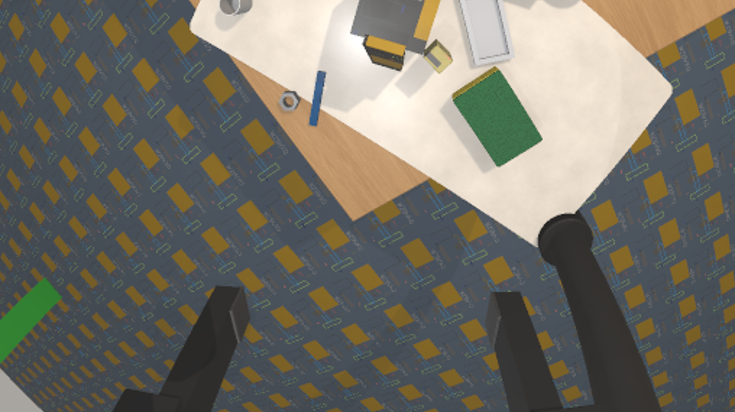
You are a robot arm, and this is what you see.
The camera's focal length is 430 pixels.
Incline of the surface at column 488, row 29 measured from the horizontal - 0°
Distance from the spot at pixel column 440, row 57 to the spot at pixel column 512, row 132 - 15cm
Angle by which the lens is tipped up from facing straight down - 28°
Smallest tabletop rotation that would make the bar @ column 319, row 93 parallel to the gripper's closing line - 78°
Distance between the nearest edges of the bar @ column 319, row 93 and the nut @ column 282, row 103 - 2cm
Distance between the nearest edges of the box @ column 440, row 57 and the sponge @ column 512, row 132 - 4cm
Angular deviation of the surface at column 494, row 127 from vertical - 90°
